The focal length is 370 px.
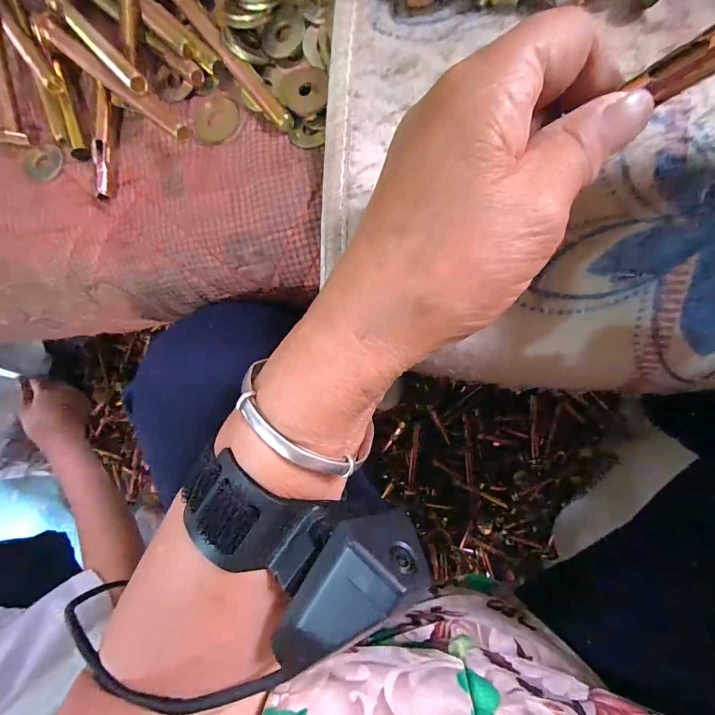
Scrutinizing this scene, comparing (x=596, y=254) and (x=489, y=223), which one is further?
(x=596, y=254)

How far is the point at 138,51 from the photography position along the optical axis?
19.5 centimetres

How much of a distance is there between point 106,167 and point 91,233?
37 millimetres

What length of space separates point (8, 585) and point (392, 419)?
586mm

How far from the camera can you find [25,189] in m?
0.215

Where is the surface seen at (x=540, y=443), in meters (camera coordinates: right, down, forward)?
(0.278, 0.131, 0.560)

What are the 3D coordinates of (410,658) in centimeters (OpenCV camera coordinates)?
(2.8, 16.1, 19.7)

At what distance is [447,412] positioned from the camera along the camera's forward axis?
59.2cm

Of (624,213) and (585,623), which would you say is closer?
(624,213)

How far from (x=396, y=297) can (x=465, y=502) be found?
1.759ft

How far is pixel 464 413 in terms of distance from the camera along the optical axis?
0.593 meters

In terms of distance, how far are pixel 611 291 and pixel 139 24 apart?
0.266 meters

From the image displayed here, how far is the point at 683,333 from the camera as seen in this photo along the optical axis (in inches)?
6.32

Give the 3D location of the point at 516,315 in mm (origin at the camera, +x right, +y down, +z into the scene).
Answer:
(74, -20, 172)

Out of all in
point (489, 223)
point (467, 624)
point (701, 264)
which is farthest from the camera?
point (467, 624)

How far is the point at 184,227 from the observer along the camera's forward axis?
0.642 feet

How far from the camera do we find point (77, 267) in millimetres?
215

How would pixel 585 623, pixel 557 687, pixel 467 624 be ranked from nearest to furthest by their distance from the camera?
1. pixel 557 687
2. pixel 467 624
3. pixel 585 623

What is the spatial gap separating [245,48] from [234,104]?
2.7 cm

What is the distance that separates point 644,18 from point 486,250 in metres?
0.166

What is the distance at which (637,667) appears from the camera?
0.279 metres

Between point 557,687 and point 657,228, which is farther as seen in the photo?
point 557,687

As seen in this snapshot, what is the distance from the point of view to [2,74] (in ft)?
0.659
